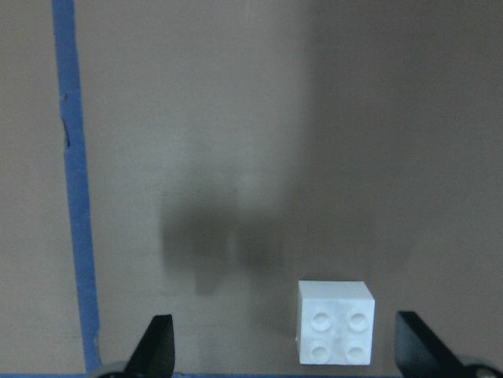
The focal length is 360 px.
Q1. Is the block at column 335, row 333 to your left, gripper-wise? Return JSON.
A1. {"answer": false}

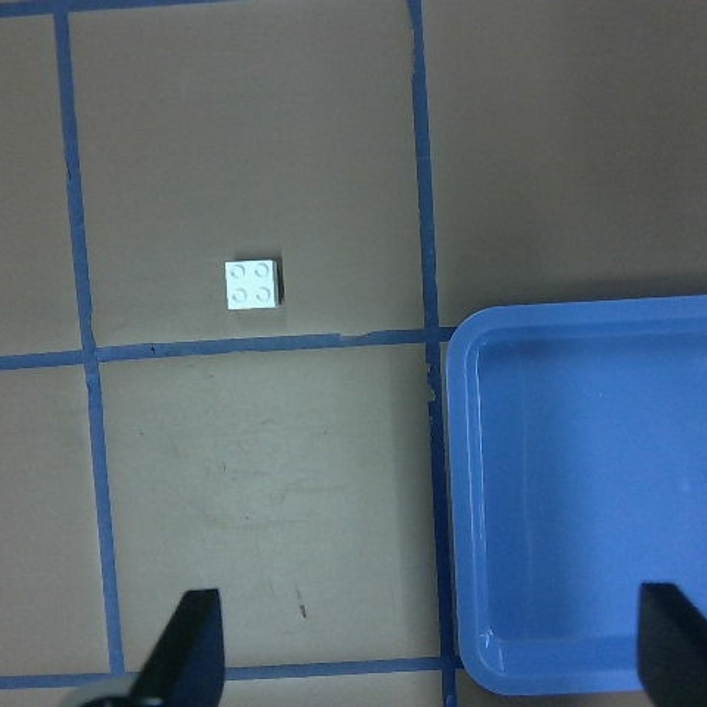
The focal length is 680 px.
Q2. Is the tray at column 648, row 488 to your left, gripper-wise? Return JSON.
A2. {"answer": false}

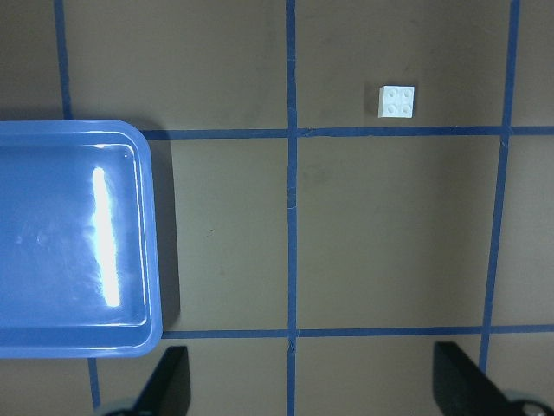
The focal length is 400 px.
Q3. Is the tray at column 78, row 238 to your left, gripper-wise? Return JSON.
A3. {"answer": true}

